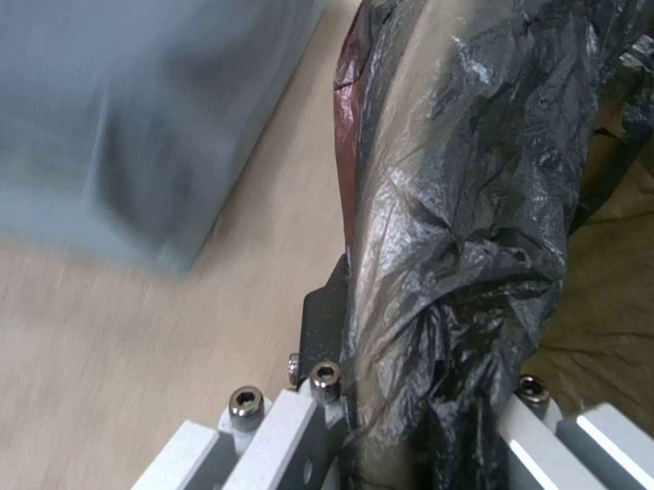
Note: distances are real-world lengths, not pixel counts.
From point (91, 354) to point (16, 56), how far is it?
33.0cm

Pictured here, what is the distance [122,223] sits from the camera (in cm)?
52.8

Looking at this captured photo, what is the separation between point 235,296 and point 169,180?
17.9 centimetres

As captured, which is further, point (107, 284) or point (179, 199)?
point (107, 284)

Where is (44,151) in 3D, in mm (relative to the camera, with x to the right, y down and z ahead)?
(-358, -88, 527)

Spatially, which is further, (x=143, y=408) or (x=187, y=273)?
(x=187, y=273)

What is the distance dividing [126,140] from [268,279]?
0.270 m

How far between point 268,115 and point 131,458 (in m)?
0.531

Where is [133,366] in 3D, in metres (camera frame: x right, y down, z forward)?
(-0.287, 0.136, 0.620)

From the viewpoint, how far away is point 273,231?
74.2 centimetres

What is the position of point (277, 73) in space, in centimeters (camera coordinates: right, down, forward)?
(-9.9, -25.9, 84.4)

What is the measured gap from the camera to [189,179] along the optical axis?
0.582 m

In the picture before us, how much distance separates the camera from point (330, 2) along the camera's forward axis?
1.210m

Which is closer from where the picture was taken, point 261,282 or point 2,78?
point 2,78

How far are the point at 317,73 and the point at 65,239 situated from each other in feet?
1.977

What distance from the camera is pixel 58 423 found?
0.585 m

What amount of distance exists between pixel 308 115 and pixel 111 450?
0.613 meters

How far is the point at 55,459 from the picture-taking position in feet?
1.824

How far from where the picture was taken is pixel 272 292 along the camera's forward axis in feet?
2.189

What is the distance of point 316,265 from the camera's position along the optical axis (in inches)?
27.15

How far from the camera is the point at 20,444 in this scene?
0.574 metres
